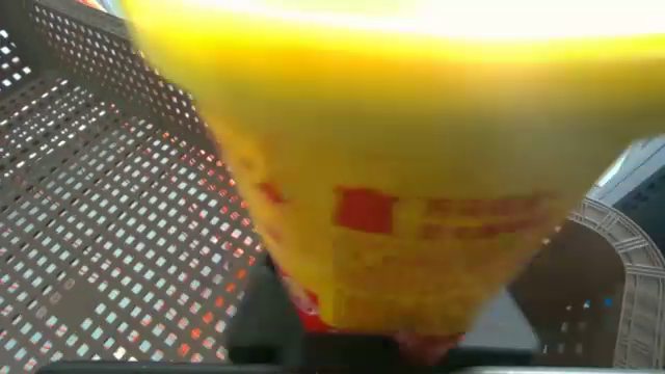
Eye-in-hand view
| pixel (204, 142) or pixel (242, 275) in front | Pixel (242, 275) |
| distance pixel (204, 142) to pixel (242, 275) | 5.0 inches |
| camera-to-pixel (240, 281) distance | 8.9 inches |
